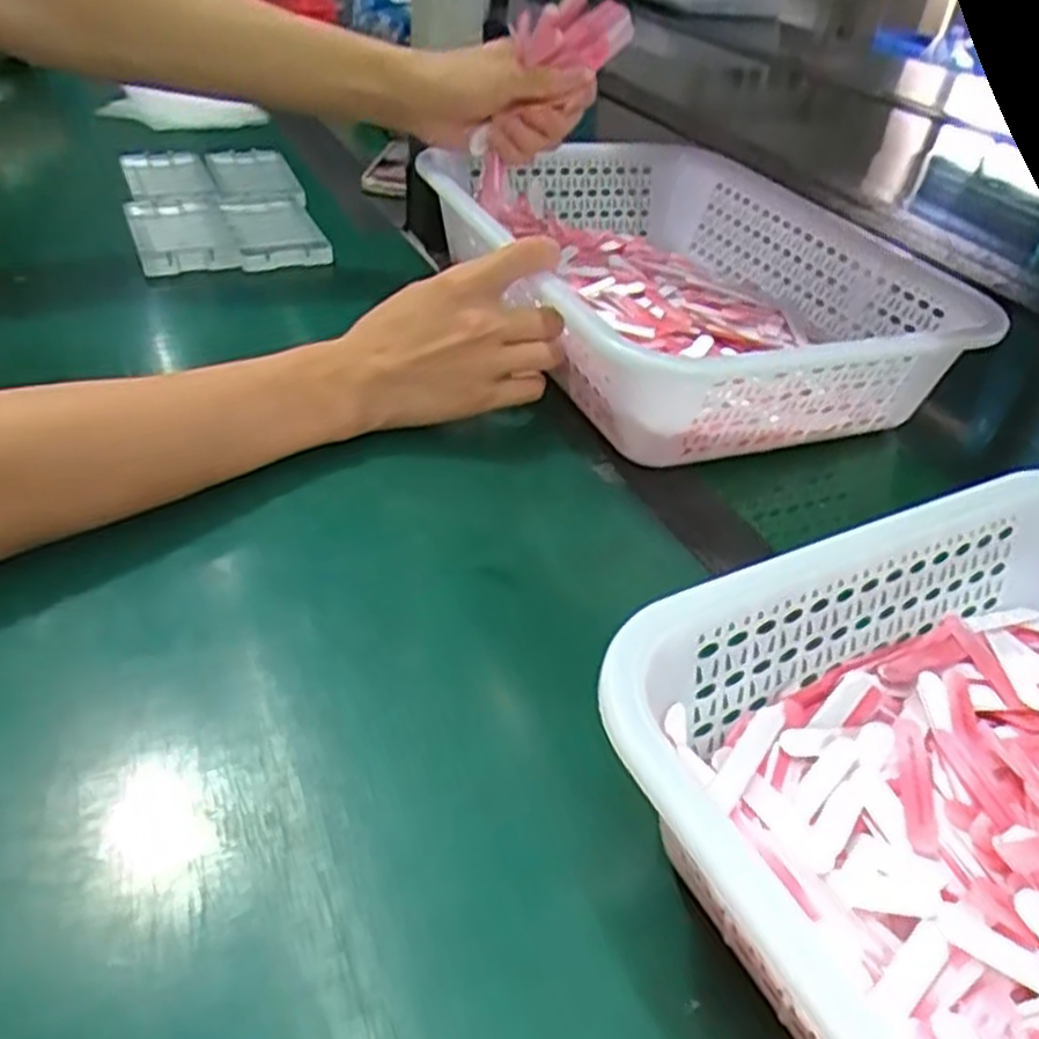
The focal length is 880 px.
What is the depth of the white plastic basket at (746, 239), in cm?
61.7
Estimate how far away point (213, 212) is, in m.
0.763
